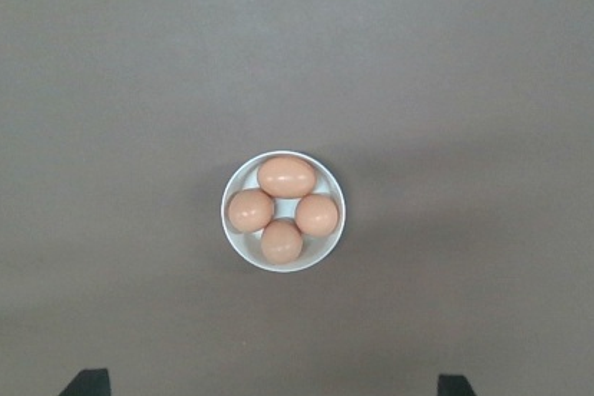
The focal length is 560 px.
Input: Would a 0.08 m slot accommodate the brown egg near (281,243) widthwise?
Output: yes
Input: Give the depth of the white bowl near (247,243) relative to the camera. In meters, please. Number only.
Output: 0.55
